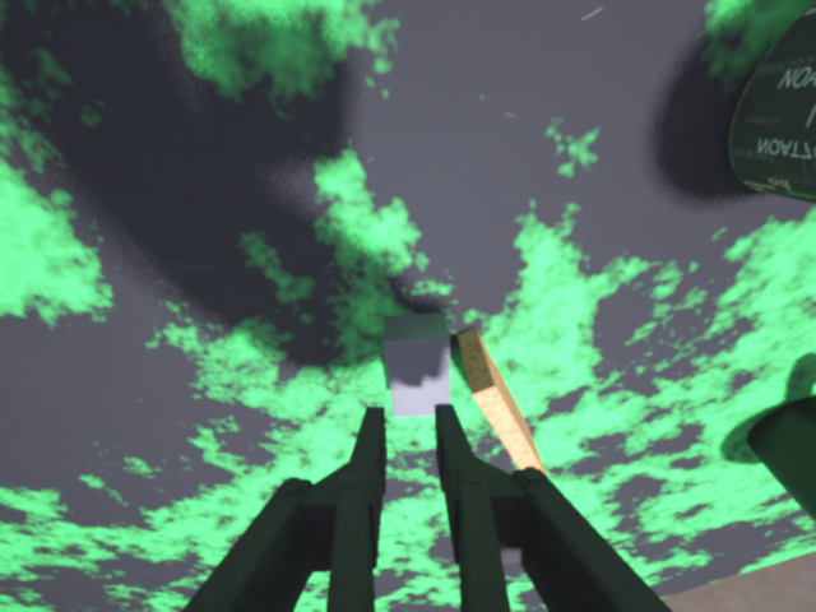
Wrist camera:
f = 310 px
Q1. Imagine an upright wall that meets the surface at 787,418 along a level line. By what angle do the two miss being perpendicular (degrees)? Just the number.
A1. 82

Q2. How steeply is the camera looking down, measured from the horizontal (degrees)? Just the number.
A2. 58

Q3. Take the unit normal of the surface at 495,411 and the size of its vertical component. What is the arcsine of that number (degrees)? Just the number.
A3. 90

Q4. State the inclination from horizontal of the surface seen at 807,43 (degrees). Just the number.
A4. 90

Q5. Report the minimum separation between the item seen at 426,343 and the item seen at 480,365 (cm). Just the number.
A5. 0.7

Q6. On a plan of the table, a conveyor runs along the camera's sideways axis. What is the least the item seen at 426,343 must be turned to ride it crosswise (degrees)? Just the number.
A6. 3

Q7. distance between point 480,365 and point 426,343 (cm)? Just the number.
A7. 2.6

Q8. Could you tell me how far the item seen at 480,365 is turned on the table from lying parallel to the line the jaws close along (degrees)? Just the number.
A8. 63

